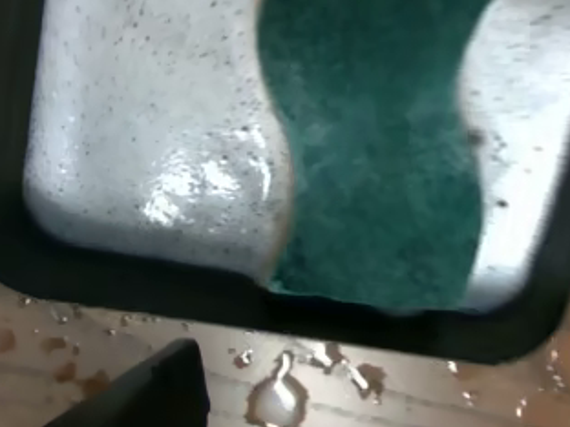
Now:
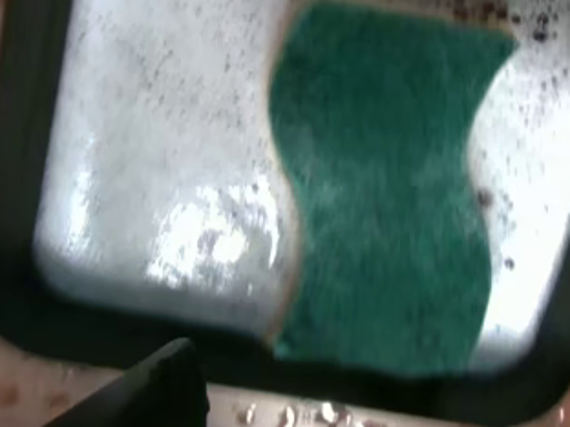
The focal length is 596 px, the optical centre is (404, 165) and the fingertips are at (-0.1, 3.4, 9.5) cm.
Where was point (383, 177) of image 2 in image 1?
[374, 114]
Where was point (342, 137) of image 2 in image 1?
[332, 73]
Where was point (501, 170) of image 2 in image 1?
[493, 110]
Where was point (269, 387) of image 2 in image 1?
[264, 327]
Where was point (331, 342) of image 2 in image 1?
[325, 281]
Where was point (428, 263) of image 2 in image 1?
[421, 200]
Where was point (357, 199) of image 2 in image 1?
[347, 137]
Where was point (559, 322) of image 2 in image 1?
[552, 260]
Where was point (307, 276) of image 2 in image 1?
[300, 215]
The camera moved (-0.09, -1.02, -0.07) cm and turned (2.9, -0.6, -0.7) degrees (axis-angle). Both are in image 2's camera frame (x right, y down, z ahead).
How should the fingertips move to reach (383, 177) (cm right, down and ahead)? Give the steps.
Match in image 1: (374, 114)
Lens distortion: small
Corrected for the turn = (374, 114) rotated by (-2.9, 0.6, 0.7) degrees = (381, 144)
Disparity in y = 144 - 177 = -33 px
Pixels from centre = 144 - 165 = -21 px
Depth = (focal length · move down - pixels from centre · move ahead) / disparity = (596 · (-1.02) - (-21) · (-0.07)) / (-33) = (-607.92 - 1.47) / (-33) = -609.39 / (-33) = 18.5 cm
Right of the camera = (x - centre x) · depth / focal length = (383 - 404) · 18.5 / 596 = -0.7 cm
Down from the camera = (y - centre y) · depth / focal length = (177 - 165) · 18.5 / 596 = 0.4 cm
Offset = (right, down, depth) - fingertips = (-0.7, 0.4, 18.5) - (-0.1, 3.4, 9.5) = (-0.6, -3.0, 9.0) cm
Would closing now pinch that exact spot? no
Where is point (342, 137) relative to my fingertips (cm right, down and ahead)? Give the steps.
Match in image 1: (332, 73)
Lens distortion: small
Corrected for the turn = (332, 73) rotated by (-2.9, 0.6, 0.7) degrees = (340, 103)
Disparity in y = 103 - 137 = -34 px
Pixels from centre = 103 - 165 = -62 px
Depth = (focal length · move down - pixels from centre · move ahead) / disparity = (596 · (-1.02) - (-62) · (-0.07)) / (-34) = (-607.92 - 4.34) / (-34) = -612.26 / (-34) = 18.0 cm
Right of the camera = (x - centre x) · depth / focal length = (342 - 404) · 18.0 / 596 = -1.9 cm
Down from the camera = (y - centre y) · depth / focal length = (137 - 165) · 18.0 / 596 = -0.8 cm
Offset = (right, down, depth) - fingertips = (-1.9, -0.8, 18.0) - (-0.1, 3.4, 9.5) = (-1.8, -4.2, 8.5) cm
Would closing now pinch that exact spot? no
